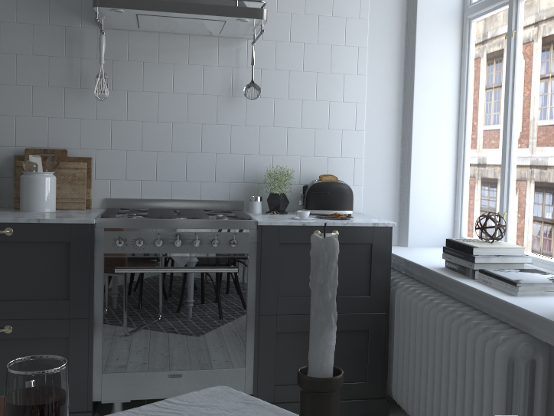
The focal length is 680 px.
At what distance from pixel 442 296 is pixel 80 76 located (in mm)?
2277

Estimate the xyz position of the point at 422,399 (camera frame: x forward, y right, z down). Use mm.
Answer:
(3165, 680, 897)

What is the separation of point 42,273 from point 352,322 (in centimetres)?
154

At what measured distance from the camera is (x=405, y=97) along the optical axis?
4.11m

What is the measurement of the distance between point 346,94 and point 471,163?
0.86 metres

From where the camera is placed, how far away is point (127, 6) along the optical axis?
327 cm

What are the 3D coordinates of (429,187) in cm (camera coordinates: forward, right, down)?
(409, 93, -13)

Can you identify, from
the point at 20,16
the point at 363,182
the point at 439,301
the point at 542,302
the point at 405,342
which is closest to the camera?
the point at 542,302

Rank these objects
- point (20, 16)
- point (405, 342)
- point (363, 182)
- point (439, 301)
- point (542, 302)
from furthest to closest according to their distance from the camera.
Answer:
point (363, 182) → point (20, 16) → point (405, 342) → point (439, 301) → point (542, 302)

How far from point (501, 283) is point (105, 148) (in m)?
2.27

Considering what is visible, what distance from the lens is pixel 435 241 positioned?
413 cm

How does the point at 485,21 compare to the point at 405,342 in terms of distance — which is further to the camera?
the point at 485,21

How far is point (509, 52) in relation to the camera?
3.50 metres

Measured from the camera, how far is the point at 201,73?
391 centimetres

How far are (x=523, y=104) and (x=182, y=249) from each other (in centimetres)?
188

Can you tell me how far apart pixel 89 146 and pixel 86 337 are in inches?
43.5

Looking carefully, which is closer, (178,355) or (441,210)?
(178,355)

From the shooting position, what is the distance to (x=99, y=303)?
331 centimetres

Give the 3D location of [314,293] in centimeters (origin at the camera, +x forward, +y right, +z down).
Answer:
(64, 4, 8)

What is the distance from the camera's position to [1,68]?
12.2ft

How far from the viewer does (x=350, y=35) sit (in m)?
4.03

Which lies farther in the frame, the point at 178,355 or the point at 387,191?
the point at 387,191

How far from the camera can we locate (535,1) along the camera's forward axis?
10.9 ft
